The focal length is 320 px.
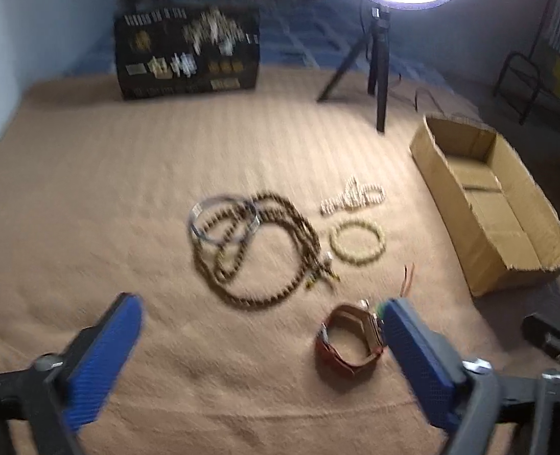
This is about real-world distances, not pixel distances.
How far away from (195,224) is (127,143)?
180 millimetres

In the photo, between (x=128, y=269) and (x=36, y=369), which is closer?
(x=36, y=369)

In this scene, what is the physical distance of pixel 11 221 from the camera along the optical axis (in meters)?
0.279

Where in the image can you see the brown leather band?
(352, 344)

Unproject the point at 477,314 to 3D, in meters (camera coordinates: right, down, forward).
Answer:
(0.216, 0.096, 0.285)

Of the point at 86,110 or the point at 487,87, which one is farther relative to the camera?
the point at 487,87

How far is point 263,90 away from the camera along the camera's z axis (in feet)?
1.697

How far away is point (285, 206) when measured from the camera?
348 millimetres

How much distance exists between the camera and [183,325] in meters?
0.250

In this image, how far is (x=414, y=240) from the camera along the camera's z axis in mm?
338

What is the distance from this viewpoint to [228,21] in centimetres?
41.9

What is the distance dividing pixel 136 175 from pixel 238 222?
5.77 inches

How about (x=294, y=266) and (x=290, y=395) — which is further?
(x=294, y=266)

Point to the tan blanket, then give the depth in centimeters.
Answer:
(105,196), 32.5 centimeters

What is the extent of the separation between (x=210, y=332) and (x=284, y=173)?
0.214 metres

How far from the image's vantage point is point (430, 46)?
5.232 feet

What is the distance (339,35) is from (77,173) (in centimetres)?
87.9

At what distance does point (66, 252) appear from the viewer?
0.272 metres

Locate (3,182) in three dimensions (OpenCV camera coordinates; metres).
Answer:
(-0.387, -0.058, 0.311)
